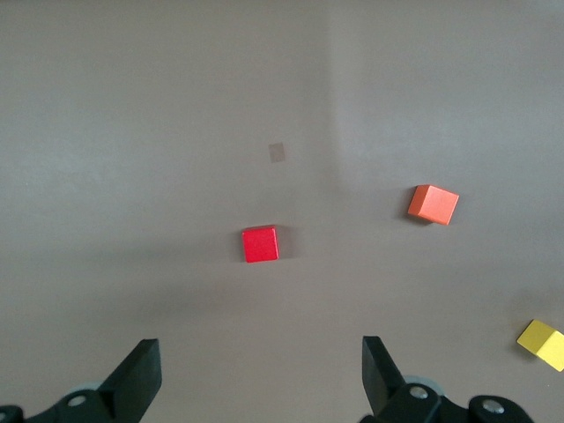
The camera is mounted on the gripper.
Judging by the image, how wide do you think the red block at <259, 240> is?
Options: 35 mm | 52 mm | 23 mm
52 mm
